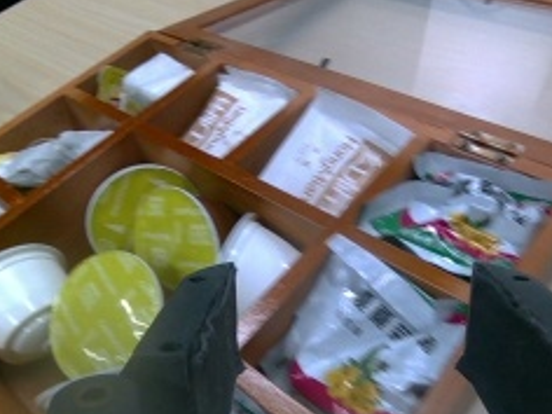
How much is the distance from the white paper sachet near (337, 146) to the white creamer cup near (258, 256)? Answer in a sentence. Going straight from the white paper sachet near (337, 146) to the white creamer cup near (258, 256) covers 6.8 centimeters.
